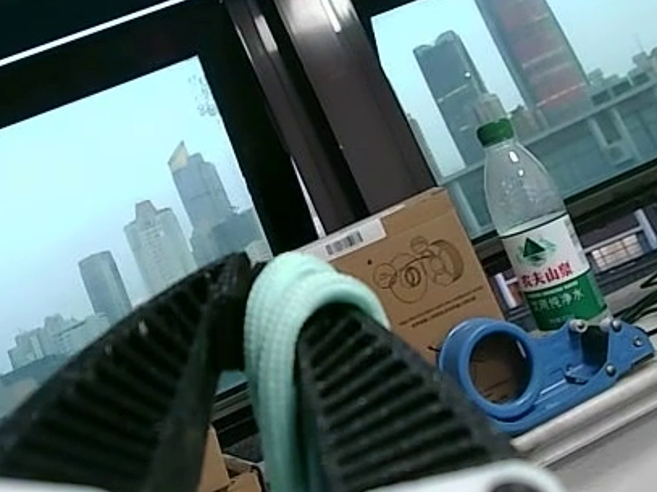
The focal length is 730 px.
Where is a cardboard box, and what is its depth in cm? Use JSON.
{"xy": [410, 250], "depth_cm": 44.4}
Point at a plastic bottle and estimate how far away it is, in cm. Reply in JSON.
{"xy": [557, 286], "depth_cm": 43.9}
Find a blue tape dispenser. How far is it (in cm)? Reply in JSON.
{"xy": [565, 366], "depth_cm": 41.3}
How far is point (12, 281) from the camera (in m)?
0.669
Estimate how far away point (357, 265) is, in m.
0.443
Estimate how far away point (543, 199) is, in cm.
45.7
